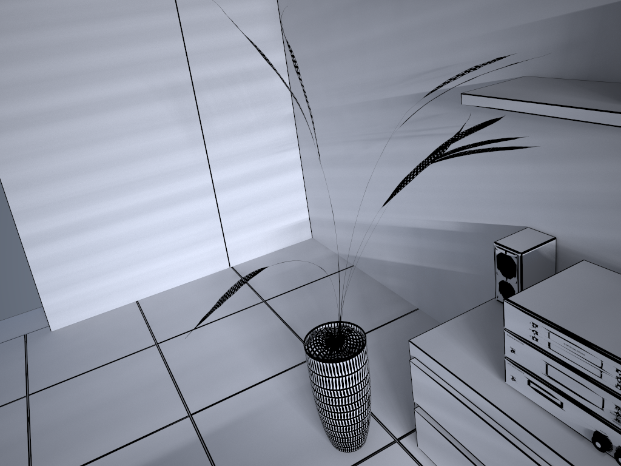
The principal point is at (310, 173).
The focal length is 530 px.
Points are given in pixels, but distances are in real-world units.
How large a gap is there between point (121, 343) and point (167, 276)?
0.54m

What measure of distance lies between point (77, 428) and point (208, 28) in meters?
2.08

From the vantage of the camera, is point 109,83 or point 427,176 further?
point 109,83

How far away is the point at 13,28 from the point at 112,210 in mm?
1047

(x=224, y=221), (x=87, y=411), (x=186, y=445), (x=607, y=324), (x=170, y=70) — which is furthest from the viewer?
(x=224, y=221)

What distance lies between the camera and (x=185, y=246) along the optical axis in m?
3.24

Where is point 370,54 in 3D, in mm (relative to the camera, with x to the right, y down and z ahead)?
(278, -552, 2488)

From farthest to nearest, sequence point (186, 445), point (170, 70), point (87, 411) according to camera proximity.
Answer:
point (170, 70) > point (87, 411) > point (186, 445)

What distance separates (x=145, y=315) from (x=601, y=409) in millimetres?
2394

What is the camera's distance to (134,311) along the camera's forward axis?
3056mm

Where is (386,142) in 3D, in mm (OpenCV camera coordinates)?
(363, -147, 2566)

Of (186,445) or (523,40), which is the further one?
(186,445)

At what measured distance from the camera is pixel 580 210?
170cm

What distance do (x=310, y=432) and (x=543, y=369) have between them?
1.02m

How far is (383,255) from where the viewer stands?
9.42 ft

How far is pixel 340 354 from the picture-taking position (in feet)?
5.86

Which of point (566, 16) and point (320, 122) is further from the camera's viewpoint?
point (320, 122)

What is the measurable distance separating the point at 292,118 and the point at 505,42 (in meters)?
1.79

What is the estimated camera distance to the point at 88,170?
2882 mm

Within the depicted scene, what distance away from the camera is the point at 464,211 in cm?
219

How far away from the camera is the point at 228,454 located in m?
1.99

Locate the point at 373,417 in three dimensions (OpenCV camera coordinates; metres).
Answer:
(0.24, 0.94, 2.06)

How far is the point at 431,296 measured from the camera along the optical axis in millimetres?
2573
